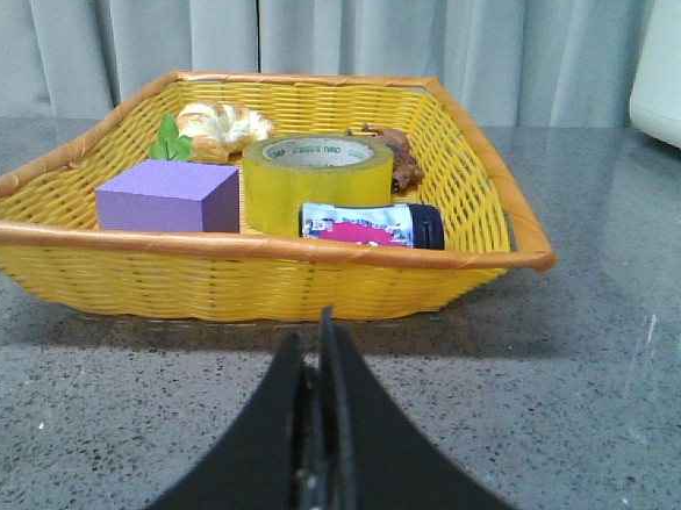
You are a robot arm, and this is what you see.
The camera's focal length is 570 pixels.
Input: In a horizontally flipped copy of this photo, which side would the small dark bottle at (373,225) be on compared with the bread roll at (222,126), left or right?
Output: left
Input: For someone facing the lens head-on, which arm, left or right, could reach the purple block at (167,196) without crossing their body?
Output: right
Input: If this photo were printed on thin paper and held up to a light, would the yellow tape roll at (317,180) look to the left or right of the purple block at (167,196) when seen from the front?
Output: right
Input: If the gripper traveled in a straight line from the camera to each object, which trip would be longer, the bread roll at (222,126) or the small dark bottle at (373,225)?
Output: the bread roll
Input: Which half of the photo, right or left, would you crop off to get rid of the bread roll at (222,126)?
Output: left
